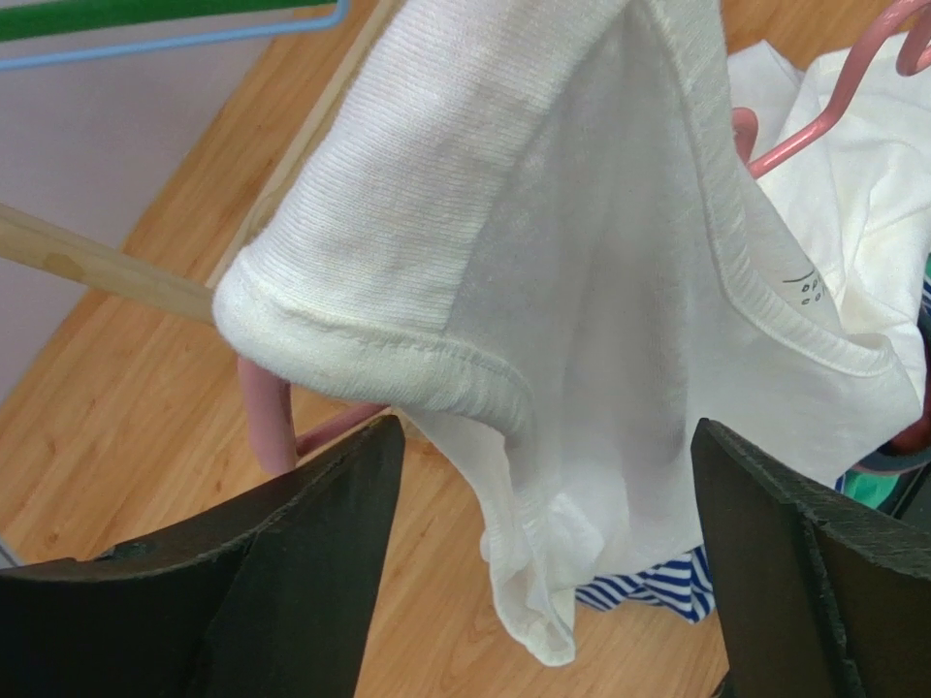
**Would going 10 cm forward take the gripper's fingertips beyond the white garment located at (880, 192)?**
No

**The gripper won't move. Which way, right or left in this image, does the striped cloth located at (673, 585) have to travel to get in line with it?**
left

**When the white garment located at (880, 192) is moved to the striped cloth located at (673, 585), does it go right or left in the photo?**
left

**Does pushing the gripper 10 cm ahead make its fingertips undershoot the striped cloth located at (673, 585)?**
No

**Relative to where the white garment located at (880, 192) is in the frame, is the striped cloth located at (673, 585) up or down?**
down

